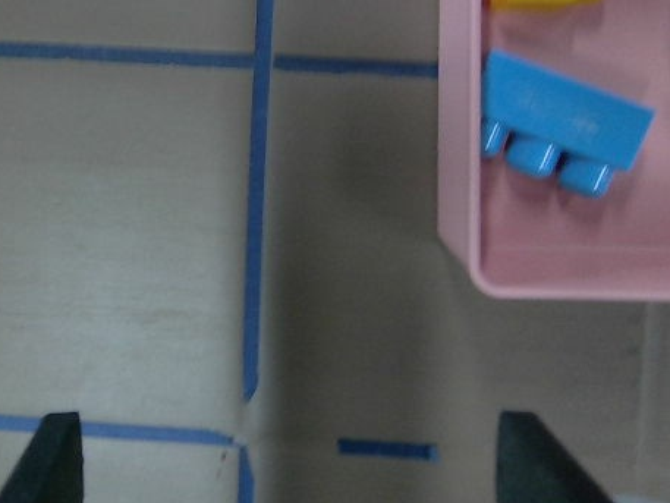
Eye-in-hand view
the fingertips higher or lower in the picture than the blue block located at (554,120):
lower
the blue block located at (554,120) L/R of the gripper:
right
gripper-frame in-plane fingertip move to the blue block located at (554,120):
18 centimeters to the right / 7 centimeters up
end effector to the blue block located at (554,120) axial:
25 centimeters
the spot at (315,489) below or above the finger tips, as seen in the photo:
below
